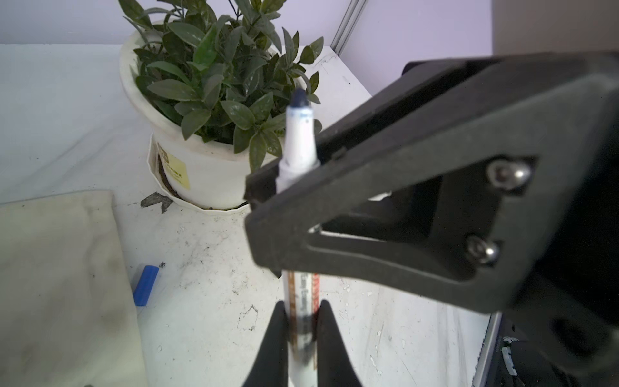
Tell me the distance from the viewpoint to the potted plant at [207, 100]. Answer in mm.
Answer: About 144 millimeters from the camera.
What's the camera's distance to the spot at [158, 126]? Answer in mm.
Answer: 155 millimeters, roughly.
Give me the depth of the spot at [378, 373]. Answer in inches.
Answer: About 10.6 inches.
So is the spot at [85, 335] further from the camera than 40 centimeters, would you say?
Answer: nope
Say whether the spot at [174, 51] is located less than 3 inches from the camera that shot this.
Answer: nope
